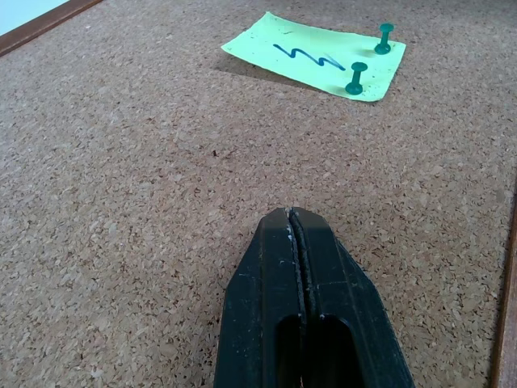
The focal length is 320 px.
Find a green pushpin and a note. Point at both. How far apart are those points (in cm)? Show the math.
Green pushpin: at (354, 88), depth ~ 14.7 cm
Note: at (317, 56), depth ~ 16.4 cm
Gap across the image ~ 2.6 cm
Depth gap = 16.4 - 14.7 = 1.7 cm
Total distance = sqrt(gap across the image**2 + depth gap**2) = sqrt(2.6**2 + 1.7**2) = 3.1 cm
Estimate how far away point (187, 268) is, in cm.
10.0
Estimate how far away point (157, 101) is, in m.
0.15
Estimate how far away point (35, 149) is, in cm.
13.6
